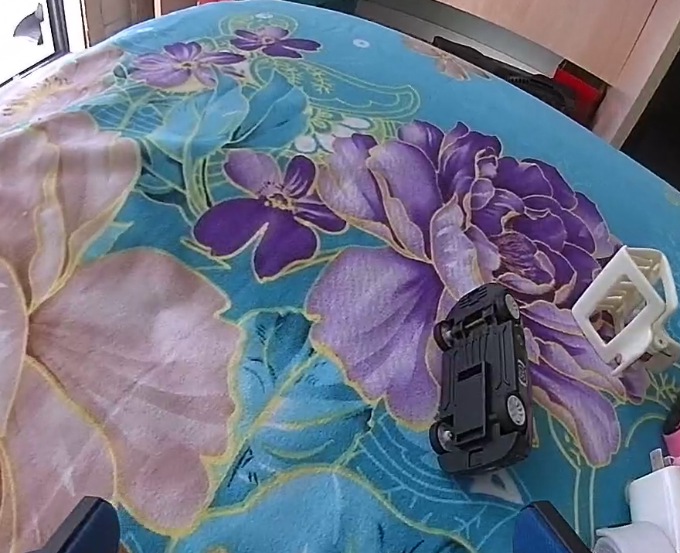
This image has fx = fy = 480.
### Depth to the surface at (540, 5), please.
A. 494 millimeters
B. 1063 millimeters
B. 1063 millimeters

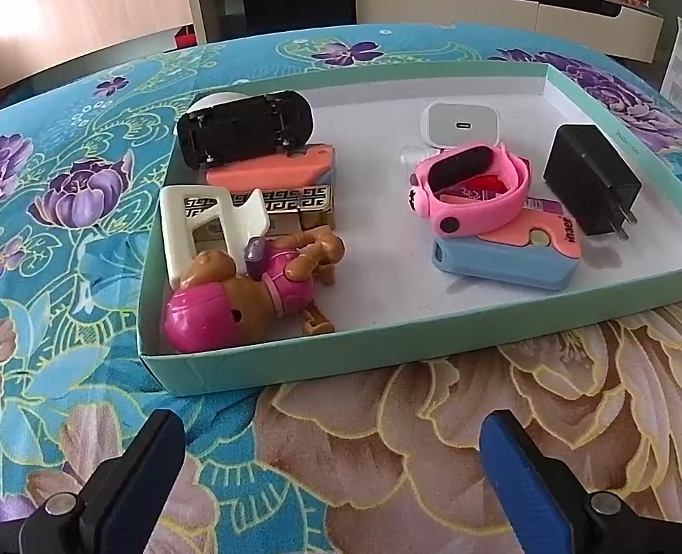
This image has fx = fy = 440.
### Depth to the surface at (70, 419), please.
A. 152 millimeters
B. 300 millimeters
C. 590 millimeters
A. 152 millimeters

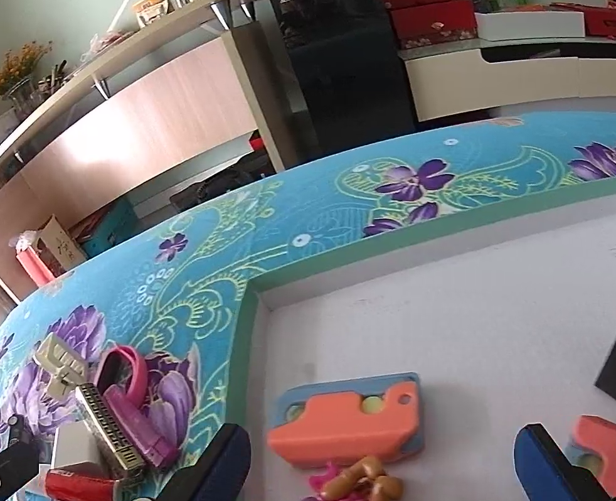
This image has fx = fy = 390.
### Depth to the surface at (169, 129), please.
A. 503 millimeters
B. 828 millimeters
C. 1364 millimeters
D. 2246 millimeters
C. 1364 millimeters

